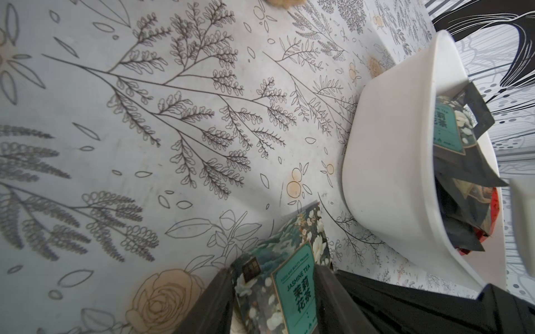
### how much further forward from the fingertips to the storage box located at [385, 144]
5.6 cm.

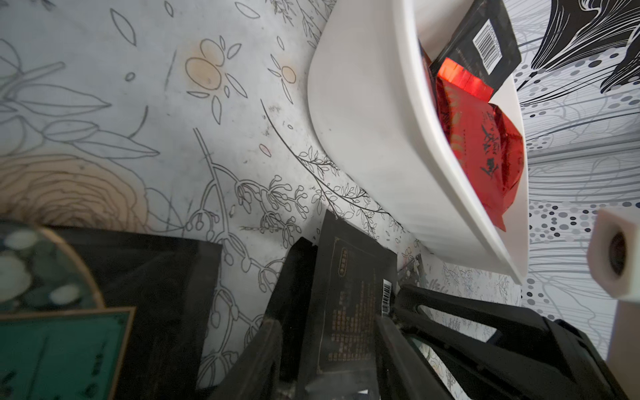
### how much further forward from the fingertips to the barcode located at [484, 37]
13.7 cm.

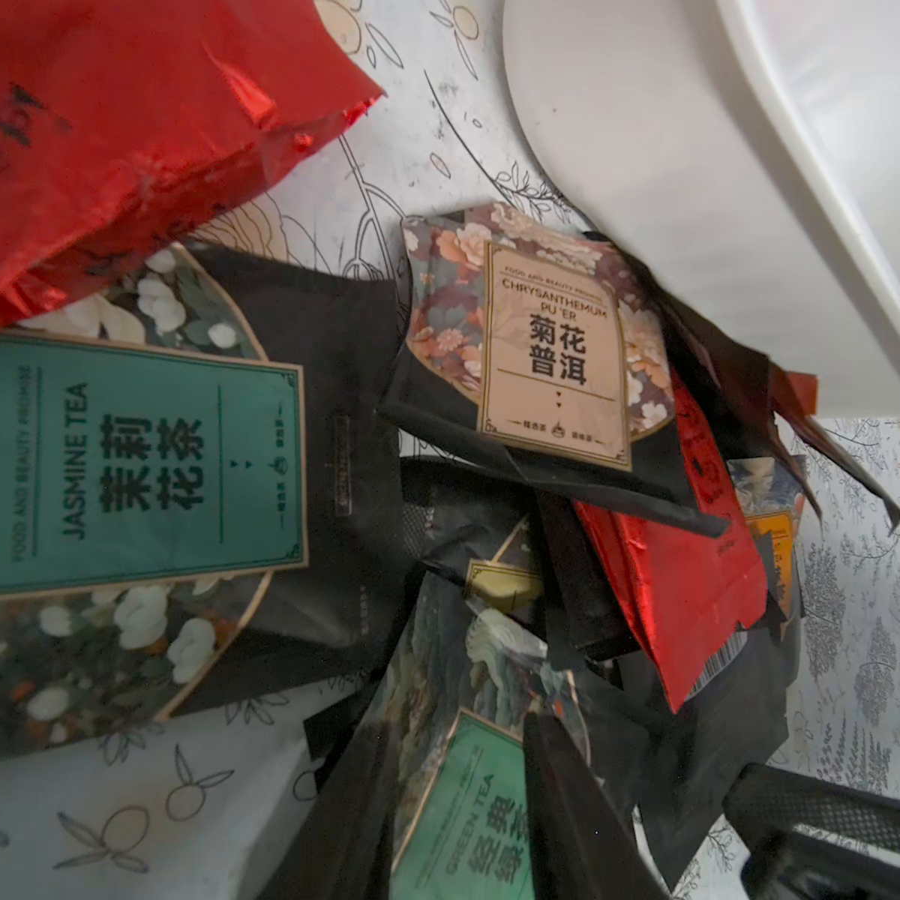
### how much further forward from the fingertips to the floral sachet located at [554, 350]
5.0 cm.

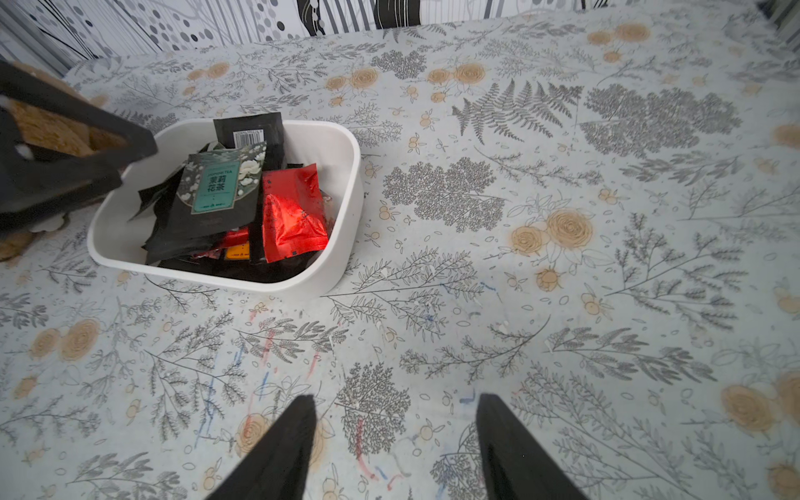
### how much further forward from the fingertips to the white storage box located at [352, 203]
17.0 cm.

